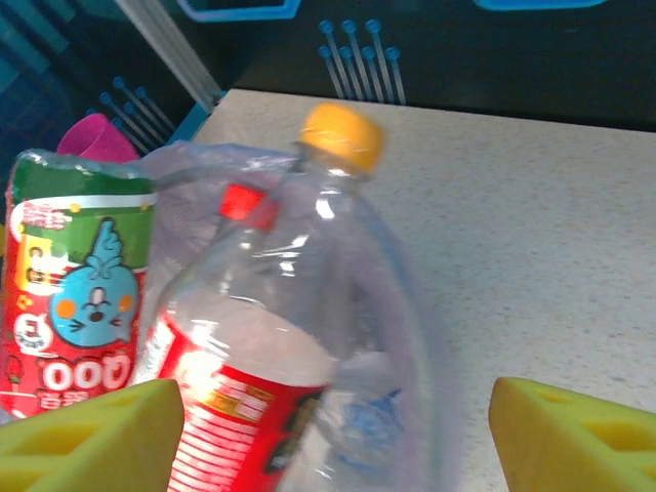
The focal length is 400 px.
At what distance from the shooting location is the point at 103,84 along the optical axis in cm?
66.0

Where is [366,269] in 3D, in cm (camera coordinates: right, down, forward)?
(1.5, 0.8, 16.4)

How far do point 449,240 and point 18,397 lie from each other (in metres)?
0.409

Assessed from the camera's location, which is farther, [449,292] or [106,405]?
[449,292]

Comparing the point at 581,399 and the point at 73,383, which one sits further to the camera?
the point at 73,383

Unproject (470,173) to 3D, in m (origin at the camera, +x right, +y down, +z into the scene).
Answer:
(0.176, -0.095, 0.499)

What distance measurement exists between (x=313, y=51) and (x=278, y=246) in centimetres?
53.3

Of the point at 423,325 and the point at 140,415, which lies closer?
the point at 140,415

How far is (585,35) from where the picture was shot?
1.307 ft

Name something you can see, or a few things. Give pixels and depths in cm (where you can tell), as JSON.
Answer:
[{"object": "red label", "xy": [238, 405], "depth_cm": 12.6}, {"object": "liner", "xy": [410, 308]}]

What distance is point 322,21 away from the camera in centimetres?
53.9

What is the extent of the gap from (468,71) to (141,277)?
466 millimetres

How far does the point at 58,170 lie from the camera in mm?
170

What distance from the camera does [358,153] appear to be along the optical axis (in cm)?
14.0

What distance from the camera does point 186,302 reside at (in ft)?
0.453

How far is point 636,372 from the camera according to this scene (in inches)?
13.61

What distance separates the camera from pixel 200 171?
218 millimetres

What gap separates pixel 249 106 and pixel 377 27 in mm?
308
